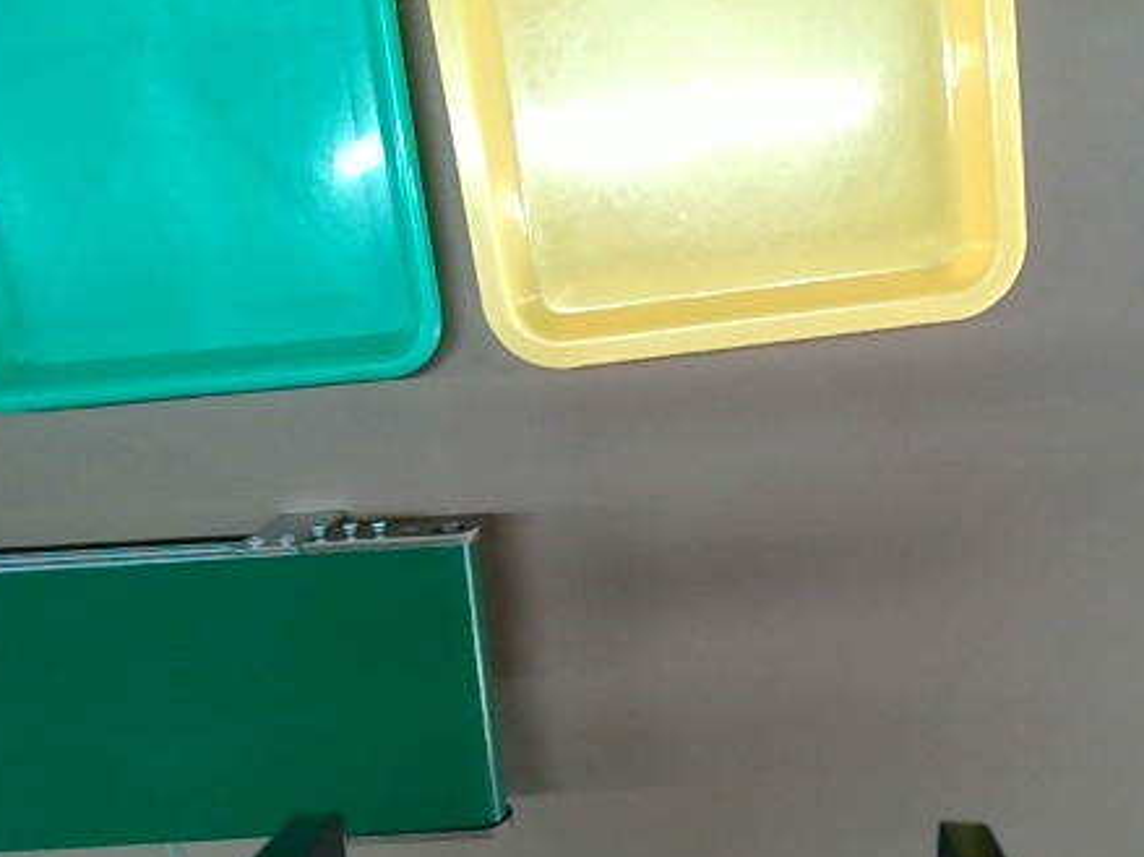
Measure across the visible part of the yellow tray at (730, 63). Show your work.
Physical span ≈ 26.2 cm
Opposite edges: (452, 110), (1014, 81)
Span in pixels = √((1014 − 452)² + (110 − 81)²) = 563 px
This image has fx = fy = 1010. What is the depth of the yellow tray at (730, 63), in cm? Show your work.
Depth = focal length × physical span ÷ span in pixels = 1010 × 26.2 ÷ 563 = 47.0 cm
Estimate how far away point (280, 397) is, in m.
0.524
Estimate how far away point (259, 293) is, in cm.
51.1
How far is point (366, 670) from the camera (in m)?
0.488
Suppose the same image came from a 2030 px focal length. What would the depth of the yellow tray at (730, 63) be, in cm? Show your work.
Depth = focal length × physical span ÷ span in pixels = 2030 × 26.2 ÷ 563 = 94.5 cm
